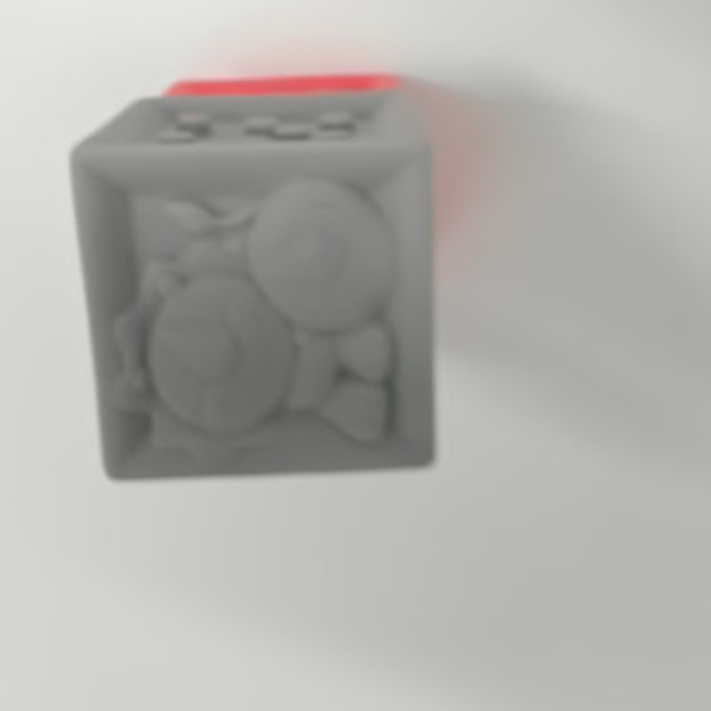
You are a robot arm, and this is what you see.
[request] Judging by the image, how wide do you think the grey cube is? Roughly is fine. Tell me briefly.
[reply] About 53mm.
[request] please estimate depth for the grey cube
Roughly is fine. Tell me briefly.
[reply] 165mm or so.
